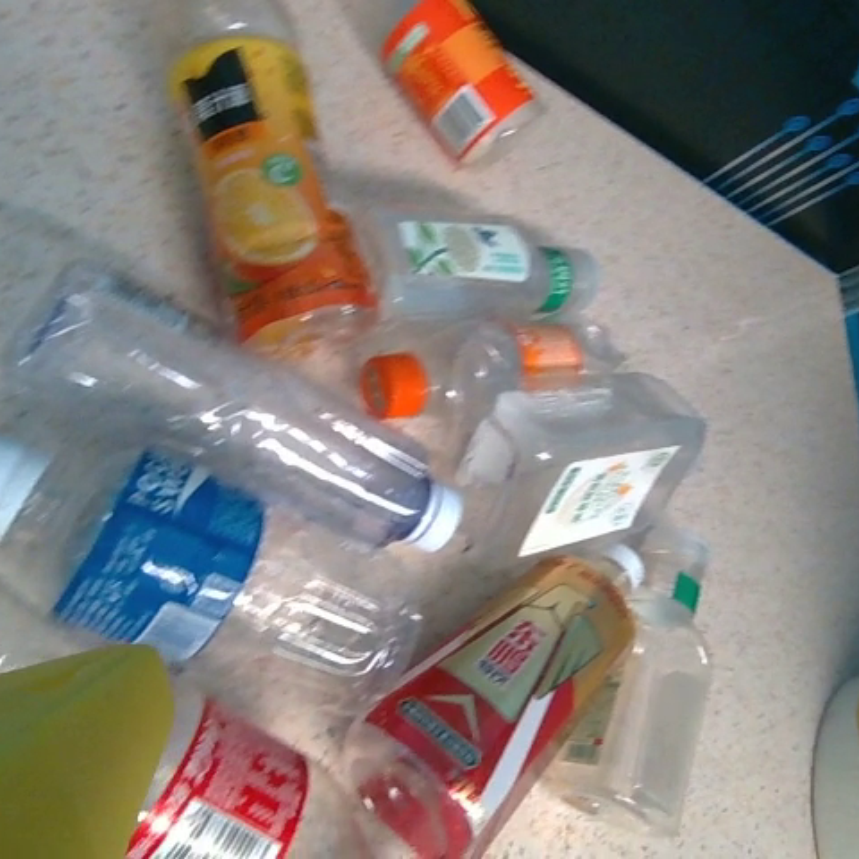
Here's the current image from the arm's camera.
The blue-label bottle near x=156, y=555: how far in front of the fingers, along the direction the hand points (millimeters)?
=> 105 mm
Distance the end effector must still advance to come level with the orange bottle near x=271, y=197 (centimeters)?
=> 22.4 cm
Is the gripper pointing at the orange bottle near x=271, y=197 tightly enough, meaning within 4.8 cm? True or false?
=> false
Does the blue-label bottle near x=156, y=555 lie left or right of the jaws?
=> left
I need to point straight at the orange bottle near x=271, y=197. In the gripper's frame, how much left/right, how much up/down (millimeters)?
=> 99 mm left, 28 mm up
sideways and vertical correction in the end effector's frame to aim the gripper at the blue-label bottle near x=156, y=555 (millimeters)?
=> 111 mm left, 61 mm down
